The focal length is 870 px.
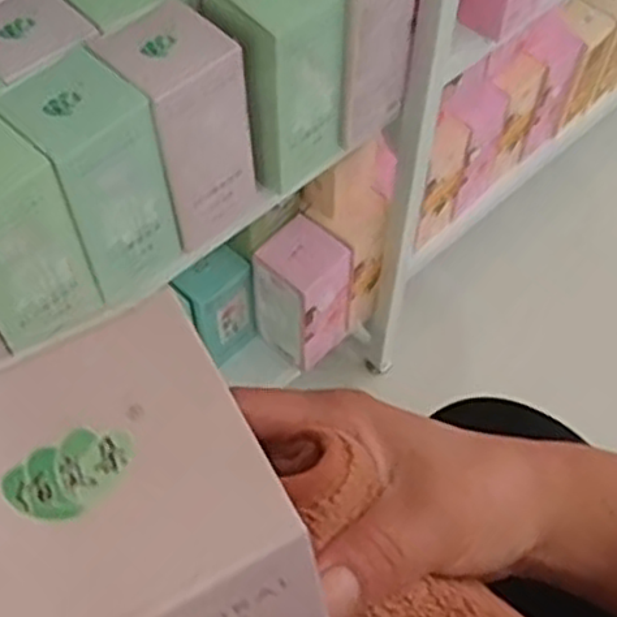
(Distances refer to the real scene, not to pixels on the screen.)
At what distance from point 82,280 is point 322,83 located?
0.640ft

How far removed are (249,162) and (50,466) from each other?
1.404 ft

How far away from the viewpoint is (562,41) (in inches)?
35.93

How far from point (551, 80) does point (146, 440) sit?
0.859 metres

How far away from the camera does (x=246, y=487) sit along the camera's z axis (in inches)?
6.14

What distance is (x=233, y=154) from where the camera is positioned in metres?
0.555

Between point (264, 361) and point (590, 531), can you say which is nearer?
point (590, 531)

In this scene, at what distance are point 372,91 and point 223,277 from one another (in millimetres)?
244

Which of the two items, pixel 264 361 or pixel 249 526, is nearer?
pixel 249 526

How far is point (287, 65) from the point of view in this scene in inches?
20.45

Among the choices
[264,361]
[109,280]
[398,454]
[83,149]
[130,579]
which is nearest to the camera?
[130,579]

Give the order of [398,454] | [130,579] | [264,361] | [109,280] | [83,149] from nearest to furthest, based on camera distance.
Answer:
[130,579] < [398,454] < [83,149] < [109,280] < [264,361]

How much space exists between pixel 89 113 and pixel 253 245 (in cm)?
30.8

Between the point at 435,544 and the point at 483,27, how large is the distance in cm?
53.7

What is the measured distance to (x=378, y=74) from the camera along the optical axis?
608 millimetres

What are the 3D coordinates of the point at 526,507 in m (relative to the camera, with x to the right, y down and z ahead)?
(0.072, 0.065, 0.285)

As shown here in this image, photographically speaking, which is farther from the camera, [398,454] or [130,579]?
[398,454]

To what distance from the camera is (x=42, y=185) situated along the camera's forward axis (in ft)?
1.488

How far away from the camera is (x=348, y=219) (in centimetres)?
80.1

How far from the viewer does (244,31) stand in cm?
51.0

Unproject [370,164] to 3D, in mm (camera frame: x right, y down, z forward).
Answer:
(56, -130, 784)

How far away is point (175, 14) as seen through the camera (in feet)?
1.654

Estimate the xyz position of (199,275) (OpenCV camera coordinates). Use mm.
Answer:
(-96, -29, 775)
